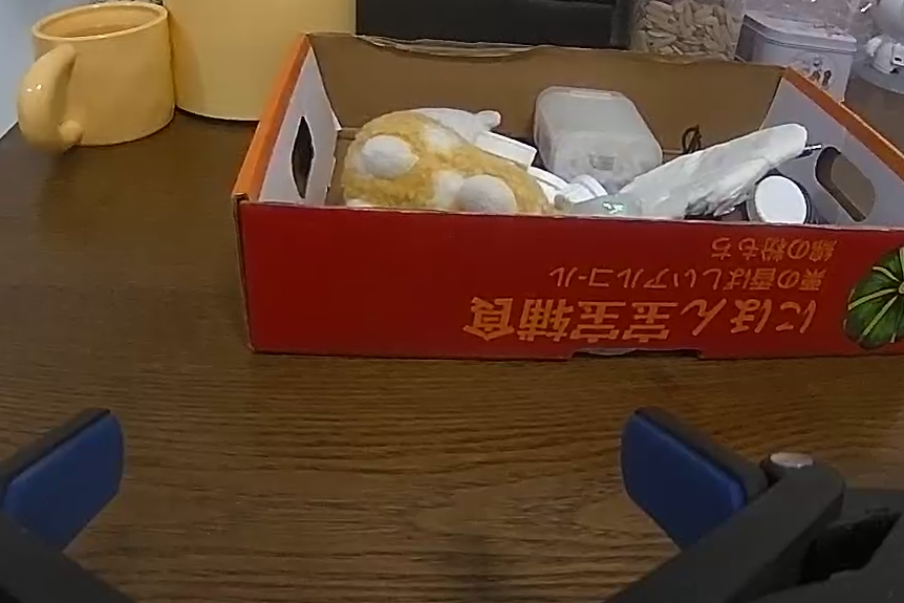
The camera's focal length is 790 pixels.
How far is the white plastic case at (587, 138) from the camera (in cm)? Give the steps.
Real size ≈ 7.5 cm
Endpoints: (533, 132), (661, 147)
Size in pixels = √((661 - 533)² + (147 - 132)²) = 129 px
Distance from the camera = focal length × real size / size in pixels = 790 × 7.5 / 129 = 45.9 cm
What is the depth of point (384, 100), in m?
0.493
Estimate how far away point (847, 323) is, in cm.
30.1
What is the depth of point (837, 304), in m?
0.295
